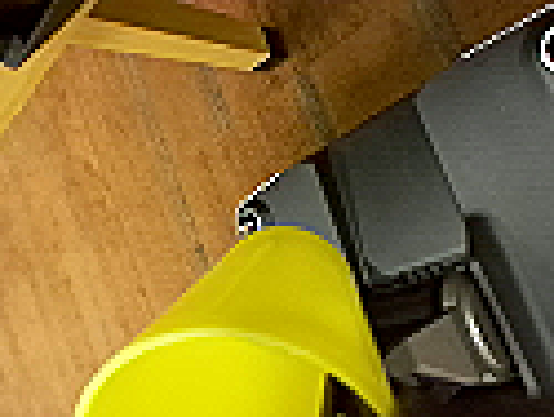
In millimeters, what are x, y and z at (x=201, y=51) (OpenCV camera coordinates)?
(-145, -308, 794)

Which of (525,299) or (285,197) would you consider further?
(285,197)

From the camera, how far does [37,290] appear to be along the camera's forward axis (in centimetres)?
248.1

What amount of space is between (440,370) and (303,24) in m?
0.80

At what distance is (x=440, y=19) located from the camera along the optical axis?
0.73 metres

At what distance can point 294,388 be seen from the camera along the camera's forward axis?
14.7cm

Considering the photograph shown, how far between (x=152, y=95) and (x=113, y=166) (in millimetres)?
412

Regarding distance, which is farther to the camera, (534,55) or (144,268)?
(144,268)

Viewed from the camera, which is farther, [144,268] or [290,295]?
[144,268]

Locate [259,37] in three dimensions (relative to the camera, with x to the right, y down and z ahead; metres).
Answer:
(-0.038, -0.379, 0.892)

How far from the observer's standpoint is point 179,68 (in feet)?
4.07

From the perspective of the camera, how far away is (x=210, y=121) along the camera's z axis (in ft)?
3.91

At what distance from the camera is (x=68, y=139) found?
184.7cm

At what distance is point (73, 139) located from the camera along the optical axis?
1821 millimetres

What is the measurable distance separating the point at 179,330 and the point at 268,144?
38.43 inches

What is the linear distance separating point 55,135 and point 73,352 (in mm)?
1189

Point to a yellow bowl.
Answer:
(254,343)

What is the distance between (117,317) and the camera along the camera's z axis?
184.6 cm
